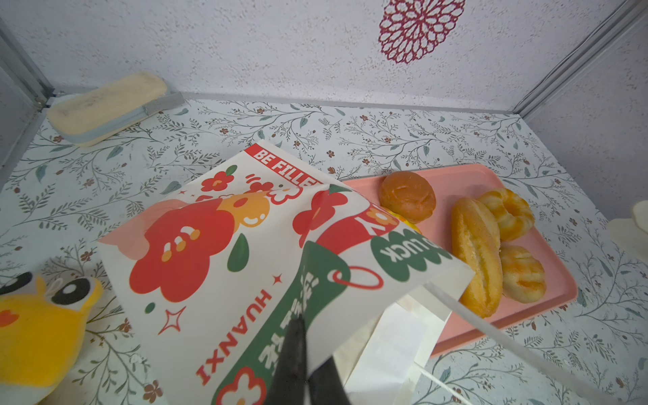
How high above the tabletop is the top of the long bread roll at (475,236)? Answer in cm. Its top is 5.8 cm up.
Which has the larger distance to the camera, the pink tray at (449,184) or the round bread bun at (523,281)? The pink tray is farther.
